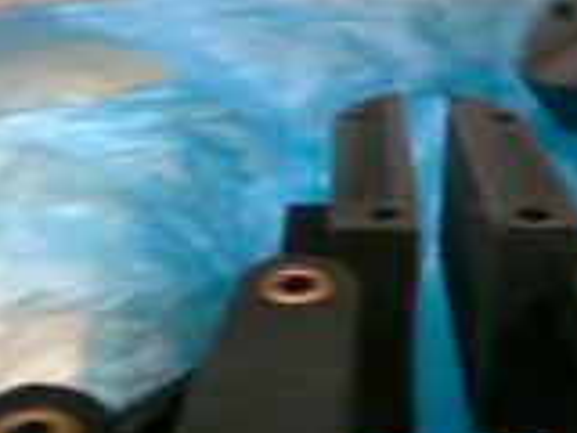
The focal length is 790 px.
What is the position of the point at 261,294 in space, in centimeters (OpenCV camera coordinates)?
(-0.2, 0.7, 7.2)

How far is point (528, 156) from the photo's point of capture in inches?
3.48

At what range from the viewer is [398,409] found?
0.08 m

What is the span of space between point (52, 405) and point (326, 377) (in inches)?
0.82

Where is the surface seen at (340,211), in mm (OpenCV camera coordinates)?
(6, -1, 81)

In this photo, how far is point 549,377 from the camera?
79mm

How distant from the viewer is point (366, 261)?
3.11 inches

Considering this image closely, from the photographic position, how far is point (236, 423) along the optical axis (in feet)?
0.19

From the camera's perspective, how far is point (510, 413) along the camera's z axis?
8.1cm

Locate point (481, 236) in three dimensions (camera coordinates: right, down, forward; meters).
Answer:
(0.020, 0.002, 0.081)

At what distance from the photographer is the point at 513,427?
0.267ft

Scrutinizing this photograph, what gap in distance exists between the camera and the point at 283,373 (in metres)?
0.06

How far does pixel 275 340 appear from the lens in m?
0.07
